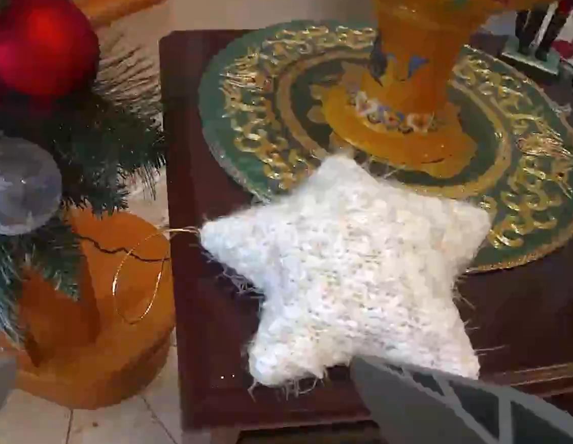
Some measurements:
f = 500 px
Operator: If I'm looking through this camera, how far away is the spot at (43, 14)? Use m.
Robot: 0.261 m
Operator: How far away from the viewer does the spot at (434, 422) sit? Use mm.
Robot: 86 mm
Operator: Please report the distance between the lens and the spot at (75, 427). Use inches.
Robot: 31.8 in
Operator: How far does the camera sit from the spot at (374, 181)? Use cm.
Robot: 22.4 cm
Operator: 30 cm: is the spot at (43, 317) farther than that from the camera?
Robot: yes
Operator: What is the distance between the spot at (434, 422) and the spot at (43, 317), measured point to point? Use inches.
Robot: 26.7 in
